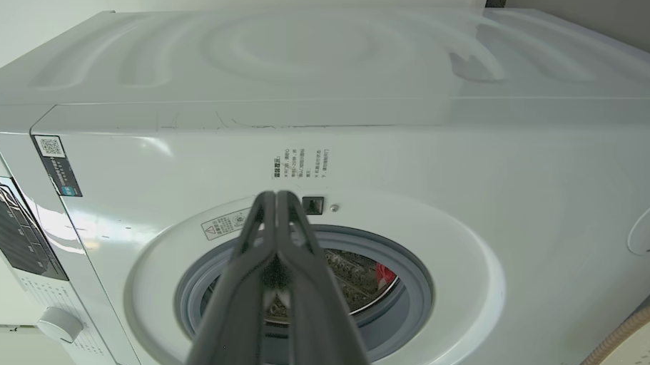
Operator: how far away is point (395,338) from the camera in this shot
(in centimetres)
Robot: 54.6 cm.
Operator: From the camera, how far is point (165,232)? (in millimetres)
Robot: 341 mm.
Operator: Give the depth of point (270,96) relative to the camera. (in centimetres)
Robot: 33.4 cm.
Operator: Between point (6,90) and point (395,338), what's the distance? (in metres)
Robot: 0.592 m.
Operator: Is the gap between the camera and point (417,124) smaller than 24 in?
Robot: Yes.
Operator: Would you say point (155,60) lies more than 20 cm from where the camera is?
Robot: Yes.
